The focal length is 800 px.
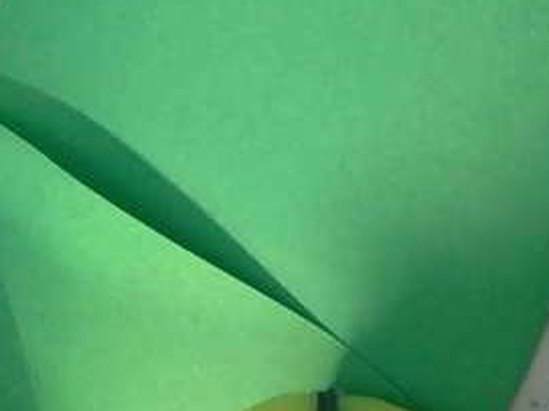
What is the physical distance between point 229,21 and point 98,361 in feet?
0.18

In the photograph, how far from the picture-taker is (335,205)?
9.4 centimetres

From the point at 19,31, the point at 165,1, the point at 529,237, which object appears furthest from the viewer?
the point at 19,31

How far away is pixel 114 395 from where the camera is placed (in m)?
0.12

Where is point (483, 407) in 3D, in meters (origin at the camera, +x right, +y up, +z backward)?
(0.023, -0.022, -0.086)

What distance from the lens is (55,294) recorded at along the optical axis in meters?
0.12

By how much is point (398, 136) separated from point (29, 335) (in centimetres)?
7.2

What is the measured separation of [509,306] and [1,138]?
0.09 metres

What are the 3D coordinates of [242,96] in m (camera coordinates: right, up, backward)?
(-0.004, 0.014, -0.101)

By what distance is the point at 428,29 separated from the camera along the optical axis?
0.09 metres

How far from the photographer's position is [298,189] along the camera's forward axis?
0.319ft

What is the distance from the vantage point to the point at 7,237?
0.13 metres

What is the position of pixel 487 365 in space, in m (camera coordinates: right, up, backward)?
(0.023, -0.017, -0.086)

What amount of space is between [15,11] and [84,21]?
0.058 ft

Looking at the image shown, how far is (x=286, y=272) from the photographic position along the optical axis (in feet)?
0.33

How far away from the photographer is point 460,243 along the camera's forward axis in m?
0.09

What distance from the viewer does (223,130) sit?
10.3cm

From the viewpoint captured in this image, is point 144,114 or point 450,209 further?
point 144,114

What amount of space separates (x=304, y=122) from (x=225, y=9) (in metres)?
0.02

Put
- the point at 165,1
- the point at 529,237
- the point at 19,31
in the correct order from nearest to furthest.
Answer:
the point at 529,237 → the point at 165,1 → the point at 19,31

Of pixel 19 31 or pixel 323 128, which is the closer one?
pixel 323 128

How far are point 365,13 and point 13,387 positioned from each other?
0.09m
